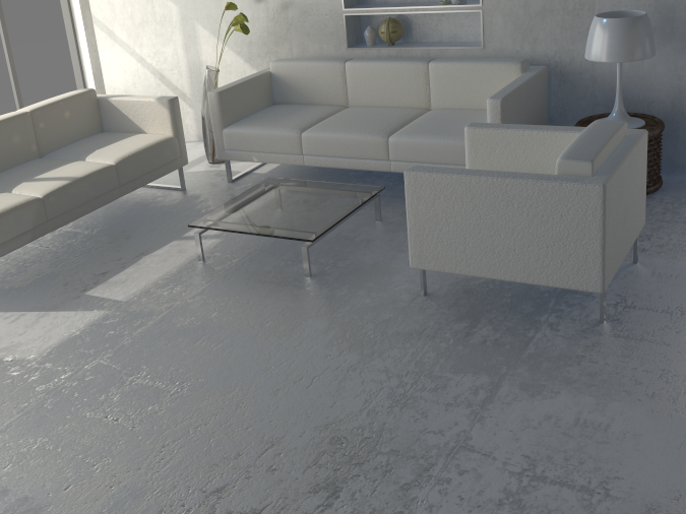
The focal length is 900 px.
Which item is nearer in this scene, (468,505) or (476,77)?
(468,505)

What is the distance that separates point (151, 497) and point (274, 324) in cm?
116

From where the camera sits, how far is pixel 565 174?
3.46 m

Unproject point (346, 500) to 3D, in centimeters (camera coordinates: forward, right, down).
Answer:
(273, 1, 72)

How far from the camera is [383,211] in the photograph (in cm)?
497

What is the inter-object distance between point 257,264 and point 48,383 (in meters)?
1.27

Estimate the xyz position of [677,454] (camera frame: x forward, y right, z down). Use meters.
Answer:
(2.81, 1.00, 0.59)

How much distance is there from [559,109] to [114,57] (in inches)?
136

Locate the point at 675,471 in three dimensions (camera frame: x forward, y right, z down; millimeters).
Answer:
(2739, 971, 628)

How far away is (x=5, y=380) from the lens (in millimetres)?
3565

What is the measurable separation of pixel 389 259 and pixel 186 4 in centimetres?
300

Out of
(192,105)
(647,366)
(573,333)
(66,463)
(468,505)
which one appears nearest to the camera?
(468,505)

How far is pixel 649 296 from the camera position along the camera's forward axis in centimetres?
378

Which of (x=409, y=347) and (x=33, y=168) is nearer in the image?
(x=409, y=347)

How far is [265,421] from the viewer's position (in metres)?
3.15

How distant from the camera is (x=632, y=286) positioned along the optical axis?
12.7ft

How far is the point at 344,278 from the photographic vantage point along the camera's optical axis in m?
4.19

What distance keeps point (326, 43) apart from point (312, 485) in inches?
148

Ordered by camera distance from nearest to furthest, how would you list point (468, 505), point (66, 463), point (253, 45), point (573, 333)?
point (468, 505), point (66, 463), point (573, 333), point (253, 45)

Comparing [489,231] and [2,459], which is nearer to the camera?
[2,459]

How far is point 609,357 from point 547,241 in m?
0.48

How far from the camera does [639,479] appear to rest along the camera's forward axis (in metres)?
2.72

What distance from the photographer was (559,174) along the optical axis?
3469 millimetres
